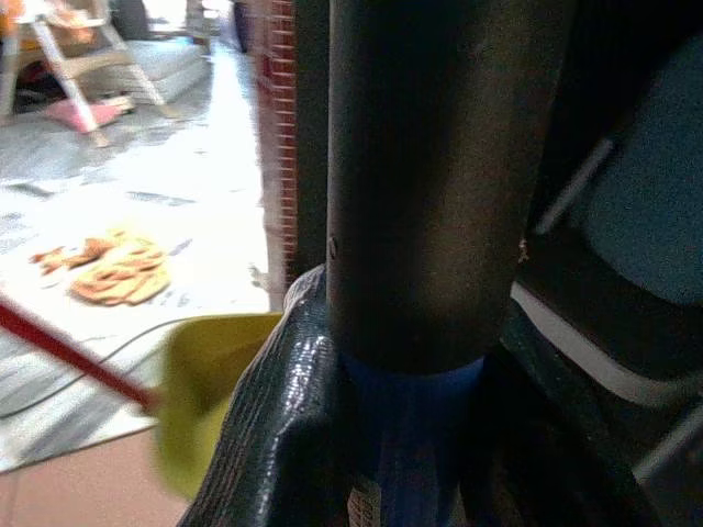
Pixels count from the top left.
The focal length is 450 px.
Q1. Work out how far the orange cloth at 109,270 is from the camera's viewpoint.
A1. It's about 127.0 centimetres away.

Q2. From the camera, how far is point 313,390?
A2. 5.6 centimetres, roughly.

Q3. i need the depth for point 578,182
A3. About 89.5 centimetres from the camera.

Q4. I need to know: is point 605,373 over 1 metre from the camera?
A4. no

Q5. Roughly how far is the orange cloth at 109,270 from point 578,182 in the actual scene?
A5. Best guess: 122.4 centimetres.

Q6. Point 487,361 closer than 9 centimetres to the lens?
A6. yes

